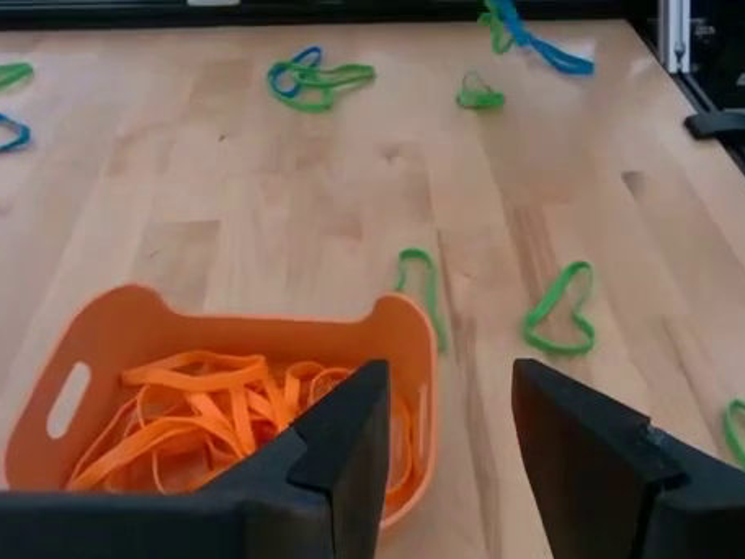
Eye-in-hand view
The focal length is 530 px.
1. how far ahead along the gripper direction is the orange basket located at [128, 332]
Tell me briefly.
The orange basket located at [128, 332]: 0.125 m.
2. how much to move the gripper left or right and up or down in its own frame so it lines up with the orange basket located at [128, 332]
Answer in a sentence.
You'd move 0.137 m to the left and 0.042 m down.
